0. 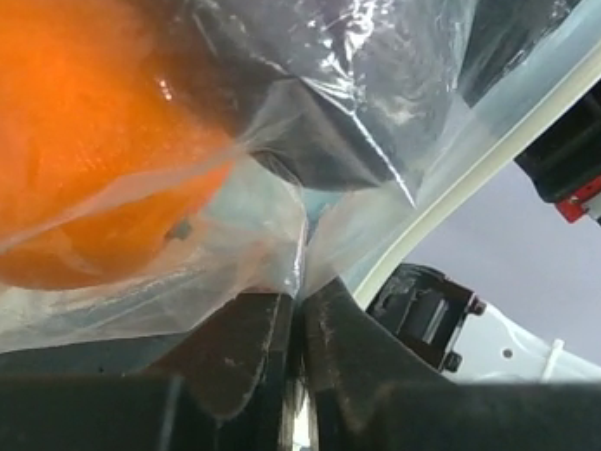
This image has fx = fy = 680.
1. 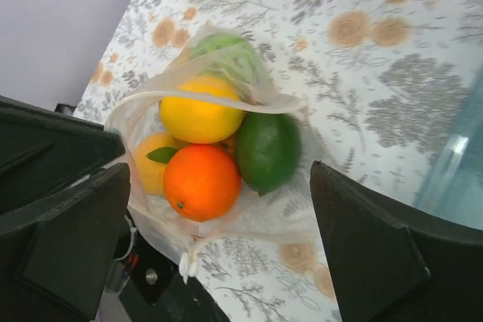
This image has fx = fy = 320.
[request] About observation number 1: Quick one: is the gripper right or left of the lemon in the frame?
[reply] right
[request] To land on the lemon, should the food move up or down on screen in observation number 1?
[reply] up
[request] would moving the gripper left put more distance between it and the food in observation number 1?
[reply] nope
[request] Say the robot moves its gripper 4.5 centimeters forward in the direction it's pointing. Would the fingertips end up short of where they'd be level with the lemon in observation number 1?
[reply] yep
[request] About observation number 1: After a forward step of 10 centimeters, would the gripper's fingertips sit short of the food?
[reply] nope
